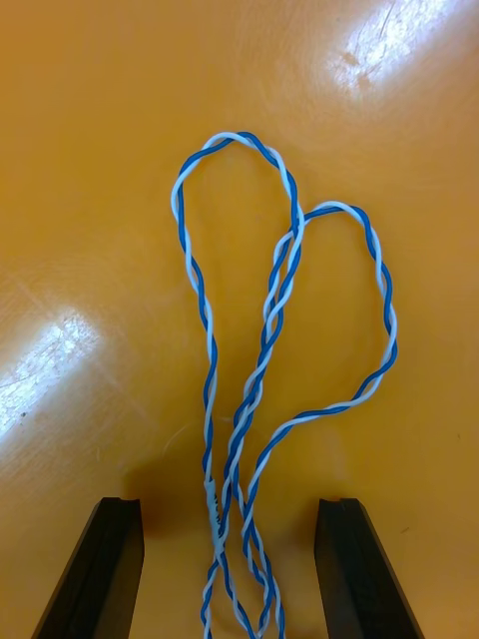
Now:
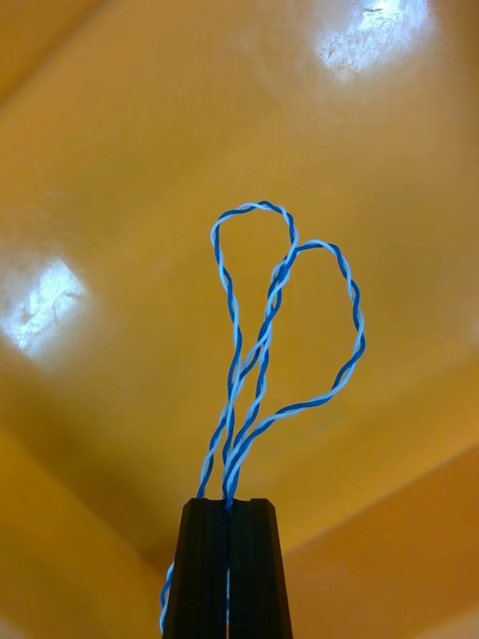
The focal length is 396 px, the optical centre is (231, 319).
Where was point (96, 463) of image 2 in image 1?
out of view
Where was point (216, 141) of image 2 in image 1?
[98, 207]
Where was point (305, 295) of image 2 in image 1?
[293, 459]
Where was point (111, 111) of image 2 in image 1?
out of view
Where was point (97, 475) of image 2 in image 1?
out of view
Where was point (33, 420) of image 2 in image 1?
out of view
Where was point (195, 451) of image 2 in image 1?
out of view
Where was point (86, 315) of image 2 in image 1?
out of view
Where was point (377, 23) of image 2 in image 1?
out of view
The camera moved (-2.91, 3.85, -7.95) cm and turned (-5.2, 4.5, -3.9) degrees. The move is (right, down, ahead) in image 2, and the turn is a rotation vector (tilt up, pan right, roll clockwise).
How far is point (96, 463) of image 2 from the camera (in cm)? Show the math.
Match in image 1: out of view, so can't triangulate
Estimated depth ≈ 21.3 cm
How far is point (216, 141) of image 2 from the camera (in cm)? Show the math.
Match in image 1: (98, 207)
Lens distortion: small
Corrected for the turn = (98, 207) rotated by (5.2, -4.5, 3.9) degrees = (67, 152)
Parallax in x = 67 − 216 = -149 px
Pixels from centre = 67 − 231 = -164 px
Depth = (focal length × move right − pixels from centre × move ahead) / parallax = (396 × (-2.91) − (-164) × (-7.95)) / (-149) = (-1152.36 − 1303.8) / (-149) = -2456.16 / (-149) = 16.5 cm
